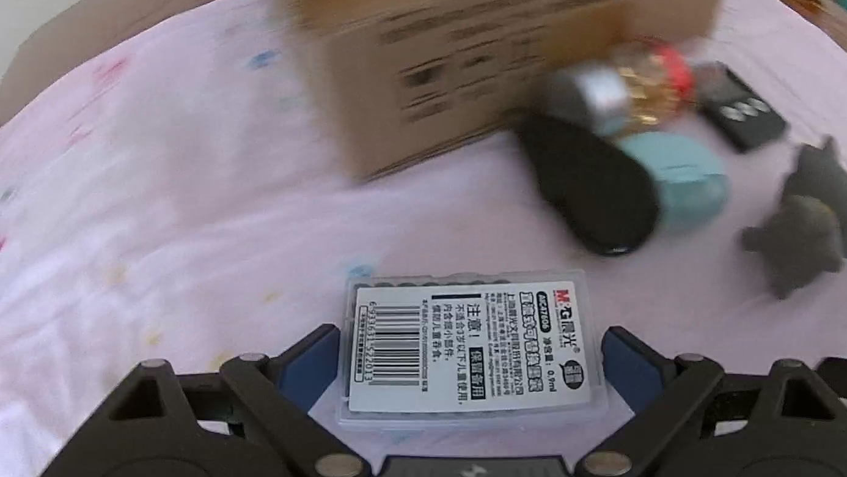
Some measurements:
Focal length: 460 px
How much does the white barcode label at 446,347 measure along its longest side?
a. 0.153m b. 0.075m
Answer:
b. 0.075m
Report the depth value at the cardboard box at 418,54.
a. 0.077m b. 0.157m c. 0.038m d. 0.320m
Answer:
b. 0.157m
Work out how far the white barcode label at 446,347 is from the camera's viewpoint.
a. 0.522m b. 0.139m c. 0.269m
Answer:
b. 0.139m
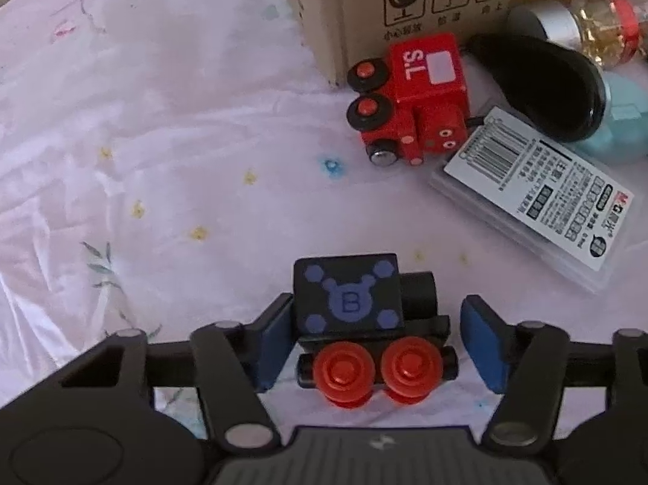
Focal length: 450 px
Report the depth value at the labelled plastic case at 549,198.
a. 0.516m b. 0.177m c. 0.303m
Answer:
b. 0.177m
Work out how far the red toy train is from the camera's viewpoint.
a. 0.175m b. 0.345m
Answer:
a. 0.175m
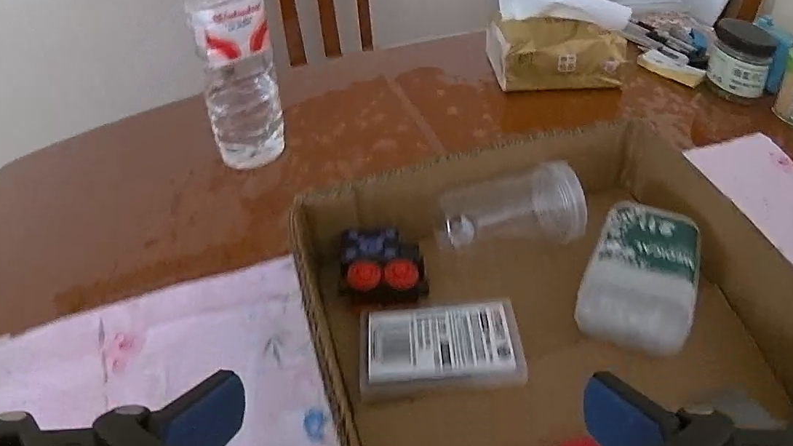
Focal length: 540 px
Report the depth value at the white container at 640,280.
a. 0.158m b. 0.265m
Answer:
b. 0.265m
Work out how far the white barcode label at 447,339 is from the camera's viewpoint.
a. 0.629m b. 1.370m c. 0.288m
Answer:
c. 0.288m
